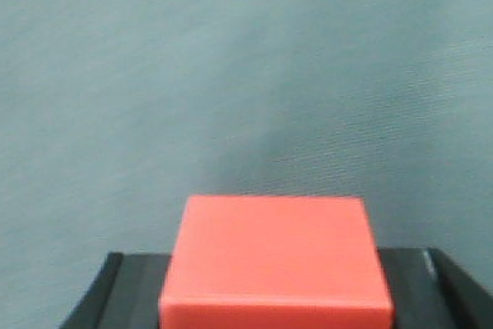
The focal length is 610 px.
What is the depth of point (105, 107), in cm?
25.3
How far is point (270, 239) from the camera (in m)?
0.101
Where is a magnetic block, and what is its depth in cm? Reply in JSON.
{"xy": [275, 304], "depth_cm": 8.6}
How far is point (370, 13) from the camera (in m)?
0.258
